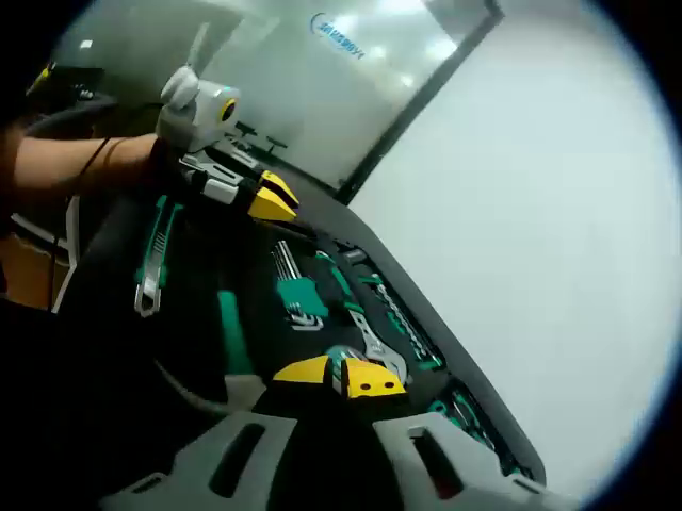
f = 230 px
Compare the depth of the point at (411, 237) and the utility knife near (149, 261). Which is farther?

the point at (411, 237)

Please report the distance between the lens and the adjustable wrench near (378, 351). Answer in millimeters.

206 mm

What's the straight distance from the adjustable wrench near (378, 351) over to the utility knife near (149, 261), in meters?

0.216 m

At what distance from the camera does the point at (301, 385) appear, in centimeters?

7.7 cm

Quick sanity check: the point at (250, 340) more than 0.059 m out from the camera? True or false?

true

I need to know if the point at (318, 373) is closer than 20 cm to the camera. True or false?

true

